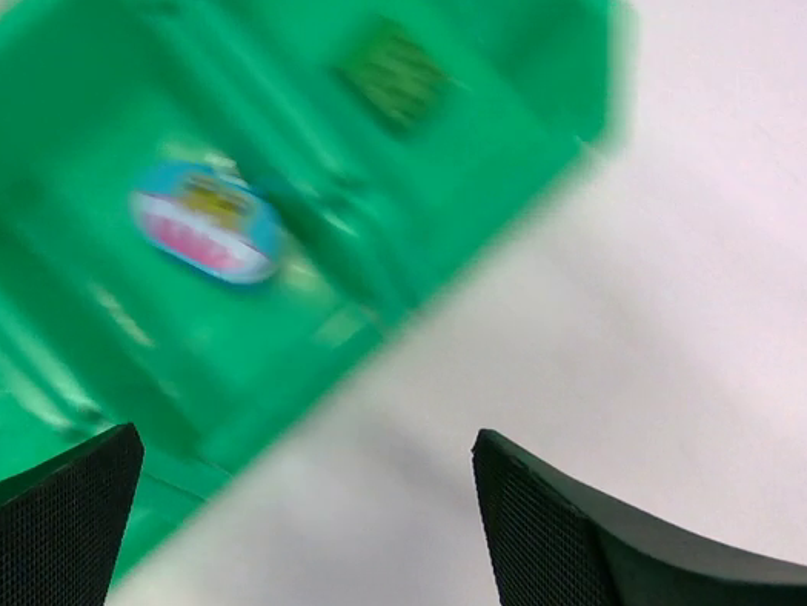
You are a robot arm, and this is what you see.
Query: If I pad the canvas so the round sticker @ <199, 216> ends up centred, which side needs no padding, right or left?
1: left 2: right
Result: 2
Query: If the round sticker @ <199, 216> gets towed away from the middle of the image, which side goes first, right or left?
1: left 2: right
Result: 1
